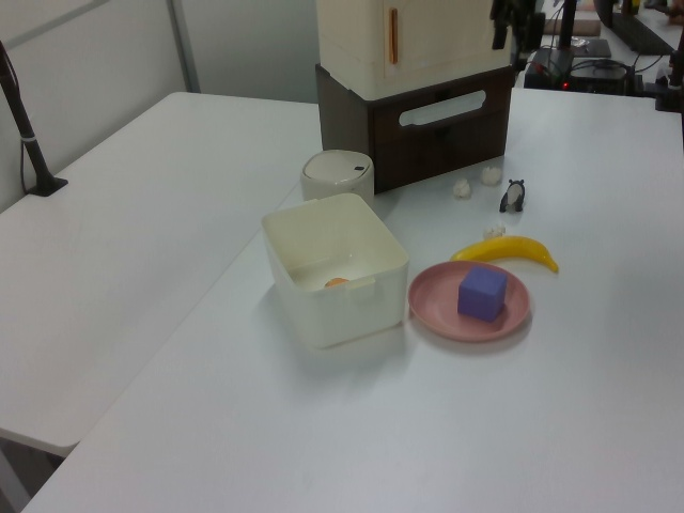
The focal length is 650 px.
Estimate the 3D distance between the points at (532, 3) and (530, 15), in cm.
3.2
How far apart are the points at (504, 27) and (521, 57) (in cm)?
10.0
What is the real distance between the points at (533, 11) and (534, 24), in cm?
2.9
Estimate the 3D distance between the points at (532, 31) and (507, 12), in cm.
8.4
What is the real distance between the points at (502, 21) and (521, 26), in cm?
6.5
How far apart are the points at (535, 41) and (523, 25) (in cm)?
4.0
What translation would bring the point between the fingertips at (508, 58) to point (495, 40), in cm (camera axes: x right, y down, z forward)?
-1.8, -3.8, 1.9
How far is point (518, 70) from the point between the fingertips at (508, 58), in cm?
5.0
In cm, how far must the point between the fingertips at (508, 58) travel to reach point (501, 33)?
5.1
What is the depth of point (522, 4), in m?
1.057
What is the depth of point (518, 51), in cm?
108.8
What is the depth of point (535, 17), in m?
1.034
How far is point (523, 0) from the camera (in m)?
1.046
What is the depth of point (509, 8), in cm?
109.4
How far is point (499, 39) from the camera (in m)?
1.168
